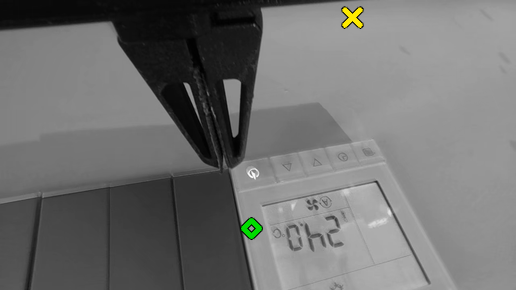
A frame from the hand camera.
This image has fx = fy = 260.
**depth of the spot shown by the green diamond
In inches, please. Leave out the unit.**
4.6

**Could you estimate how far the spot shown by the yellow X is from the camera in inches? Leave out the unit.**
9.6

